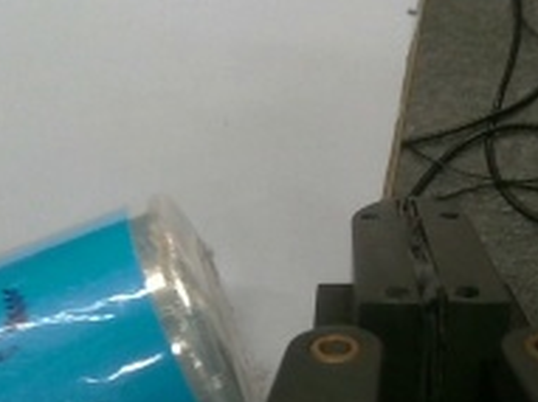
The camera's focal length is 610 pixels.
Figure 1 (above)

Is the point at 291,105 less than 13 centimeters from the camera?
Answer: No
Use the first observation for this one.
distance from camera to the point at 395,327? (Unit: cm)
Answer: 7.8 centimeters
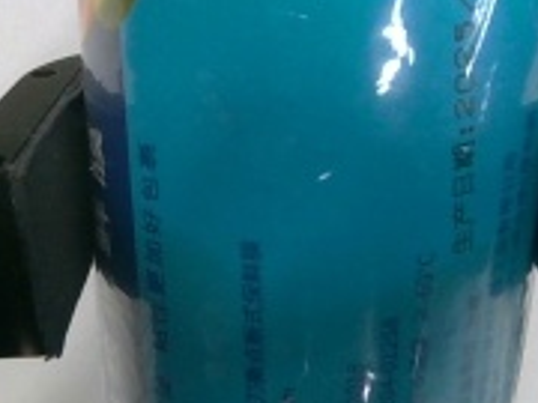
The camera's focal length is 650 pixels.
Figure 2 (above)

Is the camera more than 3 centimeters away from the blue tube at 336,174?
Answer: Yes
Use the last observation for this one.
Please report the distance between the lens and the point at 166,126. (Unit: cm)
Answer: 7.3 centimeters
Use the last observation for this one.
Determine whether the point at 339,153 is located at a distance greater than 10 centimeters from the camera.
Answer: No
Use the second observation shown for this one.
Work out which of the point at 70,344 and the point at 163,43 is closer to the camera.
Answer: The point at 163,43
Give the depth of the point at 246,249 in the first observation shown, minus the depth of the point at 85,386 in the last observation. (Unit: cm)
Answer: -3.4 centimeters
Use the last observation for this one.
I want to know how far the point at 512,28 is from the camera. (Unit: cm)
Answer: 7.2 centimeters
